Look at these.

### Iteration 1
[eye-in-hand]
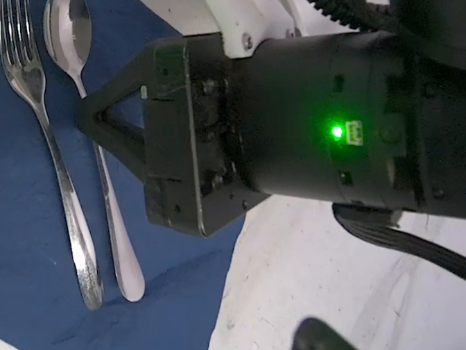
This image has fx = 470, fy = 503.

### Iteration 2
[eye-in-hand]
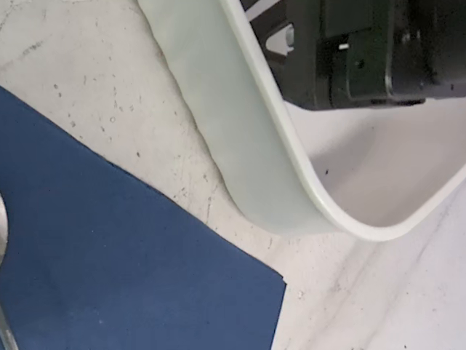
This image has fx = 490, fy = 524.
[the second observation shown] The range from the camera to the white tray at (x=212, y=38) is 22 centimetres.
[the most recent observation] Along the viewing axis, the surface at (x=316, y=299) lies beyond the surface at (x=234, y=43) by 8 centimetres.
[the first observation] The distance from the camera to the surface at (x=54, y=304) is 24 centimetres.
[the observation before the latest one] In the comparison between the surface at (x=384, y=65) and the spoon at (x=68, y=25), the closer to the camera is the surface at (x=384, y=65).
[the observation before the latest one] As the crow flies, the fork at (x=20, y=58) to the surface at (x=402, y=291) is 35 centimetres.
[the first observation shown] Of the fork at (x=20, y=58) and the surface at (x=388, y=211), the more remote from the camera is the fork at (x=20, y=58).
